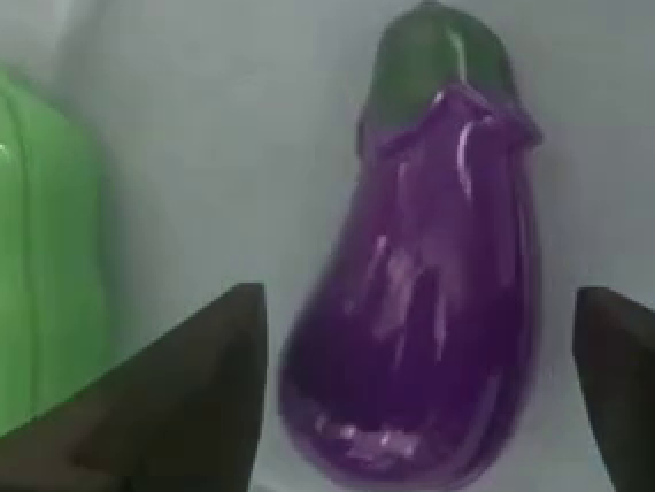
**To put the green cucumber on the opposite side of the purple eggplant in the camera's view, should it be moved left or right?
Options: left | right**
right

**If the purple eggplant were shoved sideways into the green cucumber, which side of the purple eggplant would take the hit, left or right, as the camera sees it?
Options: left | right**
left

